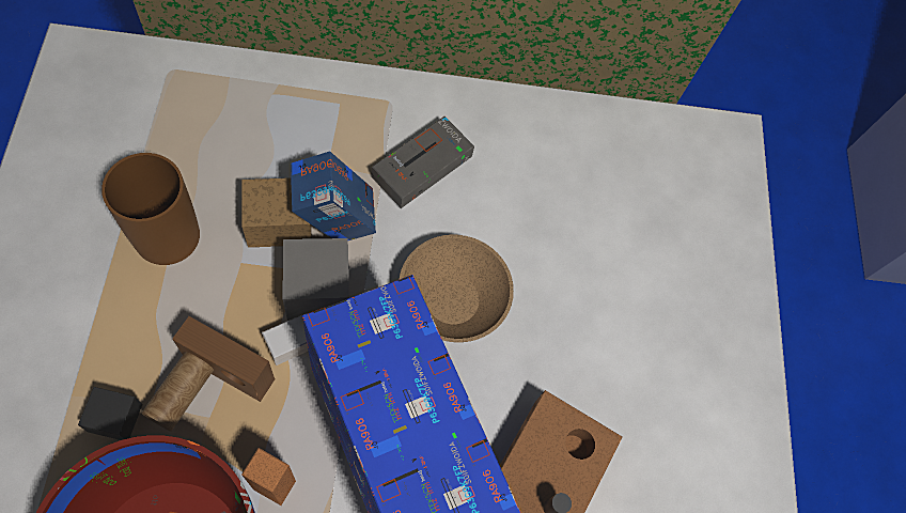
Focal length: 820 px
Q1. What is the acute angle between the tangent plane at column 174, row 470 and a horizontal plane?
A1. 72°

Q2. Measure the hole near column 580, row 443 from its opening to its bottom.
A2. 1.0 inches

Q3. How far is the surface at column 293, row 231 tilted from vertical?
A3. 0°

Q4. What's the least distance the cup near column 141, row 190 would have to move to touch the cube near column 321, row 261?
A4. 2.9 inches

